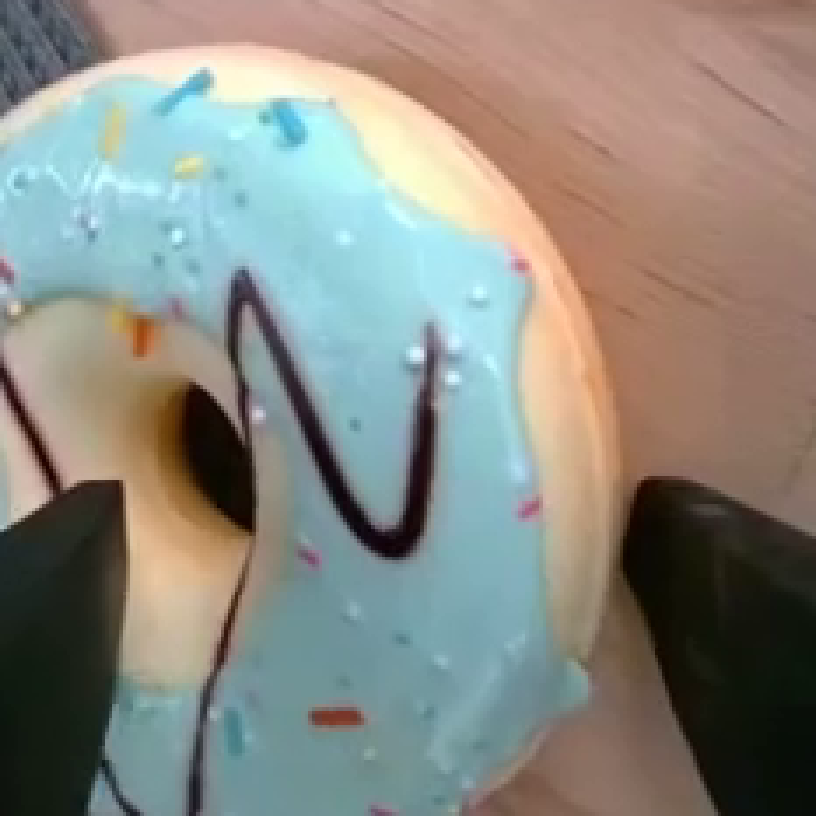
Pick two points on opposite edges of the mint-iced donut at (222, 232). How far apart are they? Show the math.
Real size ≈ 7.6 cm
Opposite edges: (20, 105), (503, 776)
Size in pixels = sqrt((503 - 20)^2 + (776 - 105)^2) = 827 px
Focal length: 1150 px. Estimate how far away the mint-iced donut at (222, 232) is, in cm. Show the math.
Depth = focal length * real size / size in pixels = 1150 * 7.6 / 827 = 10.6 cm
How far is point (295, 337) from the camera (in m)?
0.095
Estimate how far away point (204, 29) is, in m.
0.129
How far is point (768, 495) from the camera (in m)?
0.106
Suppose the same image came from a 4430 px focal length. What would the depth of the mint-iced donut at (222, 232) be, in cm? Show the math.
Depth = focal length * real size / size in pixels = 4430 * 7.6 / 827 = 40.7 cm
